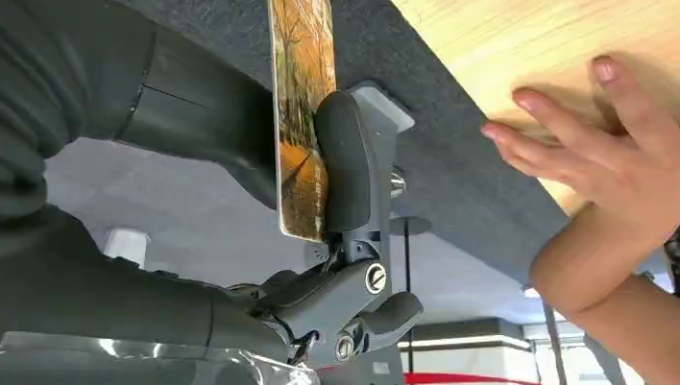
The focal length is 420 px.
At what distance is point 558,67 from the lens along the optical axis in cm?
25.9

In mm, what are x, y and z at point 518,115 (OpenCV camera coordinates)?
(127, -55, 300)

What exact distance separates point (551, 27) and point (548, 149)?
0.104 m

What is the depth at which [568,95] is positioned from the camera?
0.920 feet

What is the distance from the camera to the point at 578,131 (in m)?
0.287

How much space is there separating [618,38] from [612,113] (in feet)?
0.238

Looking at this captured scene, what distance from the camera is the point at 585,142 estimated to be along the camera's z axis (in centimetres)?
29.0

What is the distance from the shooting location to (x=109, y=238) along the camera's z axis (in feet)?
8.701

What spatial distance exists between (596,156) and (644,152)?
0.092ft

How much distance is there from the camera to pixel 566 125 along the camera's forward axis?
28.6 centimetres

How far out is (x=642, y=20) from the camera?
228 mm

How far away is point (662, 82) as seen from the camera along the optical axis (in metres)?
0.269

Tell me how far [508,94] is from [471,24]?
70 millimetres

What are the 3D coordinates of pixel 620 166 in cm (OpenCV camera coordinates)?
(19.7, -1.8, 29.4)

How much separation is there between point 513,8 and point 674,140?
5.95 inches

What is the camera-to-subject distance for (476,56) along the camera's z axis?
25.2cm

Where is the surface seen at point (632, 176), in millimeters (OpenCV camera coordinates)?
(208, -12, 297)

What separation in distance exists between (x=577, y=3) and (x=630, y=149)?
0.403 feet
